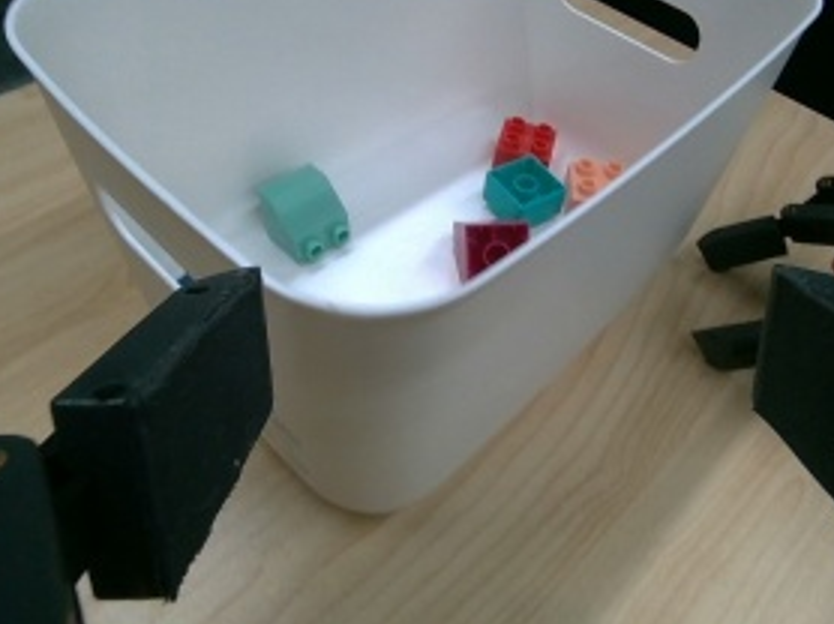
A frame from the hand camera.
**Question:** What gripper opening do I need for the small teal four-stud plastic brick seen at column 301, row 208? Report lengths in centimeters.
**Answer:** around 3.8 centimeters

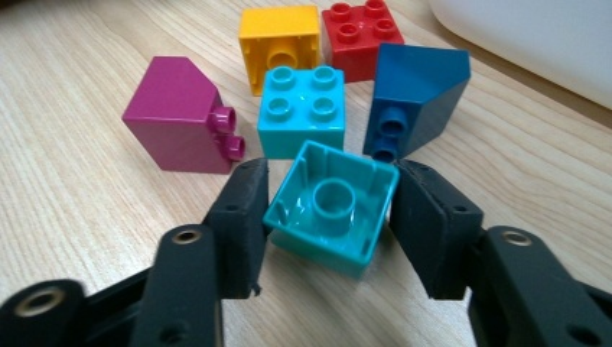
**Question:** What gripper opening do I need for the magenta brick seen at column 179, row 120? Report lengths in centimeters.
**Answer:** around 4.4 centimeters

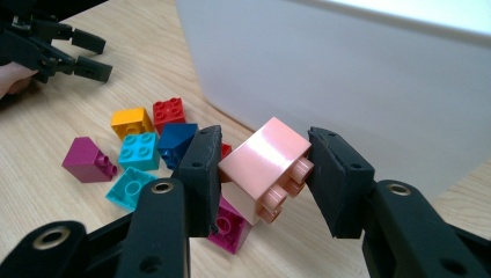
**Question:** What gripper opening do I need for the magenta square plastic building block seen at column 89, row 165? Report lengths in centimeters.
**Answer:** around 4.3 centimeters

